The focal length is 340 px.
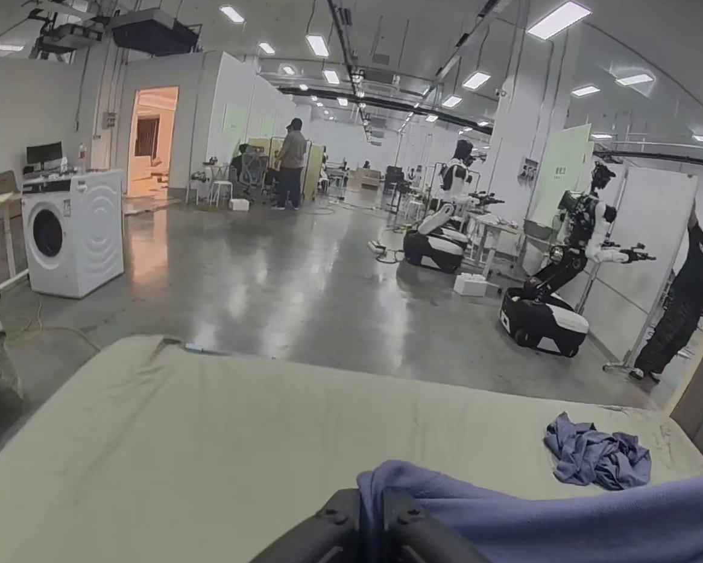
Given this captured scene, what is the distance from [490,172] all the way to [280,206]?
12.549 feet

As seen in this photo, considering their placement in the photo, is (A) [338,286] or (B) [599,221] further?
(A) [338,286]

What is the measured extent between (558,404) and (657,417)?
1.711 feet

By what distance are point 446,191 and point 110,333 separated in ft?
11.460

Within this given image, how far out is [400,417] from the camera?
0.733m

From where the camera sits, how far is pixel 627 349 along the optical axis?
225.7cm

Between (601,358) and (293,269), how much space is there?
295.1cm

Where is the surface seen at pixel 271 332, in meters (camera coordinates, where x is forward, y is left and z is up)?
(1.978, 0.474, -0.289)

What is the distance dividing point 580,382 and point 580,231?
1.121 meters

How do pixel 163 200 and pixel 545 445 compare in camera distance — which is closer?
pixel 545 445

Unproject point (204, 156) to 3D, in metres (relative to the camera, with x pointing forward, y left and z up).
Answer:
(6.254, 2.902, 2.568)

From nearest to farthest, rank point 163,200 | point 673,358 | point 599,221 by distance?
point 599,221 < point 673,358 < point 163,200

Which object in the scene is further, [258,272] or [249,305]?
[258,272]

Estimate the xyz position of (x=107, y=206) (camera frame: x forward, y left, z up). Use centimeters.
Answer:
(208.6, 175.6, 62.1)

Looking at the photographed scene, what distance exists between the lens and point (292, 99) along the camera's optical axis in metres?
6.855

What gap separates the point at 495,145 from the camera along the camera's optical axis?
5.469m

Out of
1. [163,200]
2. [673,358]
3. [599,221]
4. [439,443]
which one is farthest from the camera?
[163,200]

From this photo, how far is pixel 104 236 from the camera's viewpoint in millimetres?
2117

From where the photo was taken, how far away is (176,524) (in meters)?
0.385

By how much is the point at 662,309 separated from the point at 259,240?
13.711 feet

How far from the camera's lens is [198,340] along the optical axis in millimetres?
1759

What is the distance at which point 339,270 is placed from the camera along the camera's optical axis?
130.64 inches

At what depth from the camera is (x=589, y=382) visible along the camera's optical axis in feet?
6.655
